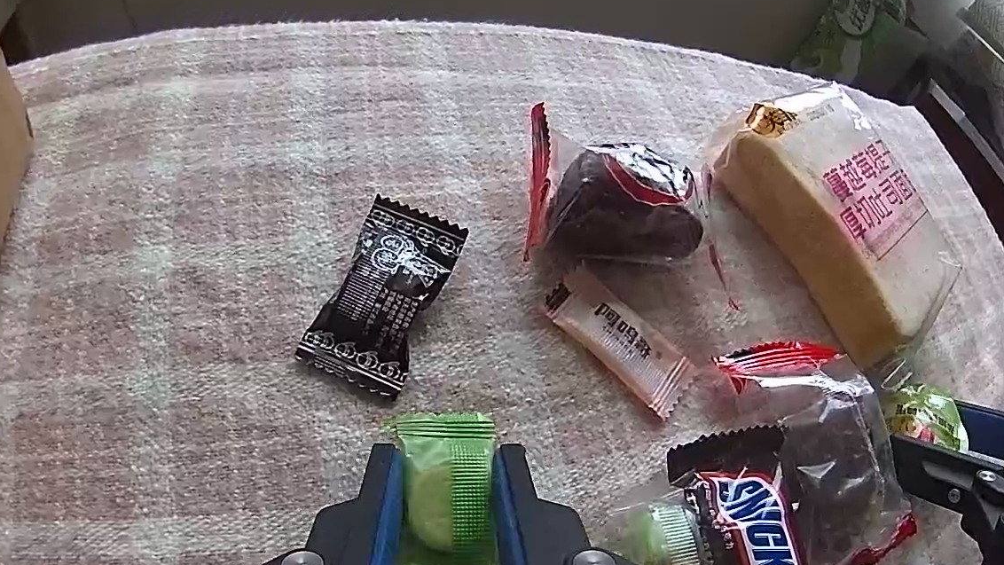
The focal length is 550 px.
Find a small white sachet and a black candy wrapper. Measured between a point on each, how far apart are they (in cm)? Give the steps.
Small white sachet: at (615, 339), depth ~ 14.8 cm
Black candy wrapper: at (383, 294), depth ~ 13.6 cm
Offset across the image ~ 6.4 cm
Depth offset = 14.8 - 13.6 = 1.2 cm
Distance = sqrt(offset across the image**2 + depth offset**2) = sqrt(6.4**2 + 1.2**2) = 6.5 cm
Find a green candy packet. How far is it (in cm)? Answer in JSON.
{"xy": [447, 501], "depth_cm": 11.6}
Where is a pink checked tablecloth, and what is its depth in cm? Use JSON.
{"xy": [175, 281], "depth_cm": 13.8}
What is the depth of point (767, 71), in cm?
26.0
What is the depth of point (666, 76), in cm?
22.8
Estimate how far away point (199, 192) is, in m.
0.152
